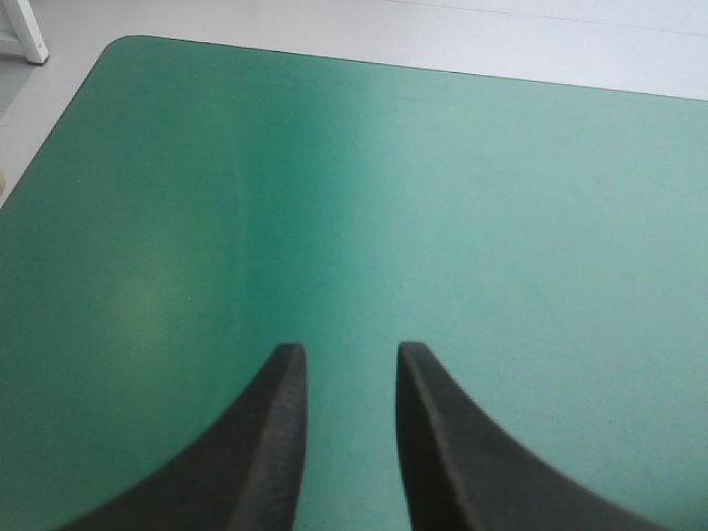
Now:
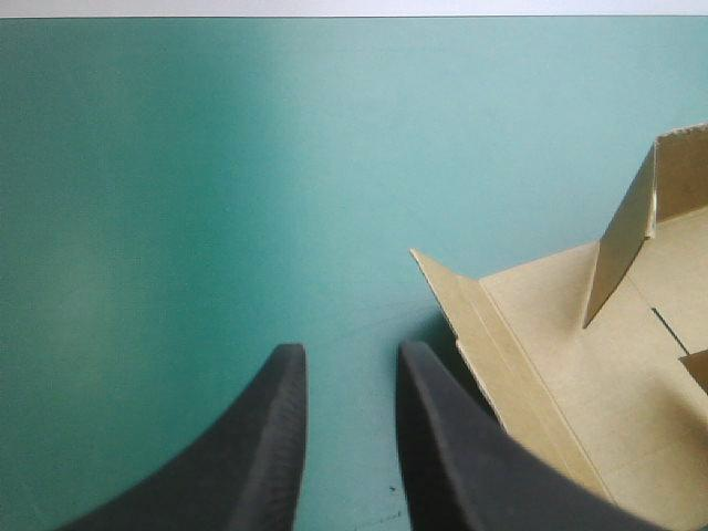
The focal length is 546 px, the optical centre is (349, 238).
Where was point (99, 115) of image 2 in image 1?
[239, 134]
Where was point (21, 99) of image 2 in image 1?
[175, 111]
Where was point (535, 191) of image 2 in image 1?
[644, 265]
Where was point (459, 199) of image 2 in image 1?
[565, 261]
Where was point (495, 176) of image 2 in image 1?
[603, 244]
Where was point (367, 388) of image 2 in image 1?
hidden
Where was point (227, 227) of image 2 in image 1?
[341, 252]
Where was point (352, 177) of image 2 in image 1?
[461, 223]
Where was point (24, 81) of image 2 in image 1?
[179, 95]
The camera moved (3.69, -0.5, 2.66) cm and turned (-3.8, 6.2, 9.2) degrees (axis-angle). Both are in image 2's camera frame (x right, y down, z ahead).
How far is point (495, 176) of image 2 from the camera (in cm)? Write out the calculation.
In image 1: (603, 244)
Lens distortion: small
With the camera's turn undone = (603, 244) rotated by (3.8, -6.2, -9.2) degrees = (530, 174)
Parallax in x = 530 − 495 = 35 px
Pixels from centre = 530 − 349 = 181 px
Depth = (focal length × move right − pixels from centre × move ahead) ÷ parallax = (546 × 3.69 − 181 × 2.66) ÷ 35 = (2014.74 − 481.46) ÷ 35 = 1533.28 ÷ 35 = 43.8 cm
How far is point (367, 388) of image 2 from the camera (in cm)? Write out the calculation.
In image 1: hidden, so can't triangulate
Depth ≈ 33.6 cm
